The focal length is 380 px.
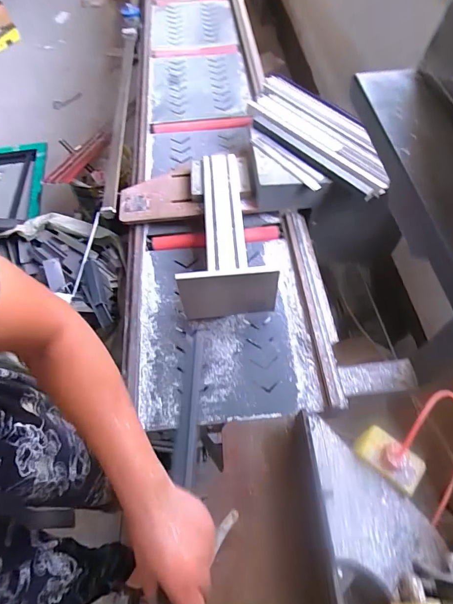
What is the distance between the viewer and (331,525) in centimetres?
57.3

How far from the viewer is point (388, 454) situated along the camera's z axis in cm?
61.9

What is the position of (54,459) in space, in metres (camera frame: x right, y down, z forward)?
(-0.262, 0.239, 0.599)

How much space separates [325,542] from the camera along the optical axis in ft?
1.849

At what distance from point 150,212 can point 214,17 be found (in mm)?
1190

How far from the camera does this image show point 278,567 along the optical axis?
0.567m

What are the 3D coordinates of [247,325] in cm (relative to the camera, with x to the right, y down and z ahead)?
(4.3, 4.7, 78.4)

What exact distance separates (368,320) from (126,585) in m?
1.167

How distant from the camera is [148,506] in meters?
0.405

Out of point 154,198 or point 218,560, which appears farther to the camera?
point 154,198

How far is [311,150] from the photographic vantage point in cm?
85.2

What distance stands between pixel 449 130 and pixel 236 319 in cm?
52.5

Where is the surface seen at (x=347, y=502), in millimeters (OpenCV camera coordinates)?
(187, 309, 604)

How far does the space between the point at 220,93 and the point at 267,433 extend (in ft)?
3.517

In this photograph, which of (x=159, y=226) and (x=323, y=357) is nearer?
(x=323, y=357)

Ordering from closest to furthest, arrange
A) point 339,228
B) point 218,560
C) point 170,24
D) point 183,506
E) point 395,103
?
point 395,103
point 183,506
point 218,560
point 339,228
point 170,24

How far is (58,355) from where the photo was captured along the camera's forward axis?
0.382 meters

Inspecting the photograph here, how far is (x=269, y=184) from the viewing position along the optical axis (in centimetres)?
83.1

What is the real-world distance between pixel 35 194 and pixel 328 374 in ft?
6.822

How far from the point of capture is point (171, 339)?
0.777 metres

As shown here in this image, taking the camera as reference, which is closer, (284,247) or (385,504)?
(385,504)

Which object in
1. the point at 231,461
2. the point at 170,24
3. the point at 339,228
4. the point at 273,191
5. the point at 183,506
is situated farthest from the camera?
the point at 170,24

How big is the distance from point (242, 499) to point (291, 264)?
0.473 meters
